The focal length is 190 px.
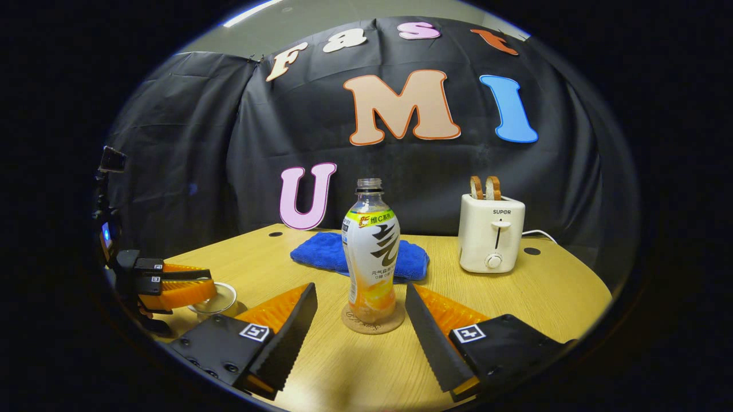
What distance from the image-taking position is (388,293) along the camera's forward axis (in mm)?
196

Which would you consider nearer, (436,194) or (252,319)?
(252,319)

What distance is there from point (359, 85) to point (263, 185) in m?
0.698

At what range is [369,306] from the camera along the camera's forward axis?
0.191m

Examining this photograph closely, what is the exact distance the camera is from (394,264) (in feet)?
0.622

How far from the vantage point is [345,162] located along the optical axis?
644 millimetres

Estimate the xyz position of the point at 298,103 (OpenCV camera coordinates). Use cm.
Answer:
(-30.8, -54.1, 65.0)

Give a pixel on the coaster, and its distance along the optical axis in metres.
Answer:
(351, 326), 0.201 metres

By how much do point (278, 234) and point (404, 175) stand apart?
1.795 feet

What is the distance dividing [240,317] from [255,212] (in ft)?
3.124

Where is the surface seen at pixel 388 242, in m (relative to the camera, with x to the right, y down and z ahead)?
(0.020, 0.035, 0.170)

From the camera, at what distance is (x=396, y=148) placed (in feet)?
1.867

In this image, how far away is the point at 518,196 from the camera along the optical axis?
420 mm

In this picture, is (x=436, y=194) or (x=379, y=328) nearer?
(x=379, y=328)

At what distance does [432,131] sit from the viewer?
0.502 m

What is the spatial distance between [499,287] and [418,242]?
0.308 m

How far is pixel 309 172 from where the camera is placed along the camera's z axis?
27.78 inches

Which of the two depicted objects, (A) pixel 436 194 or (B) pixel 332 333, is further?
(A) pixel 436 194
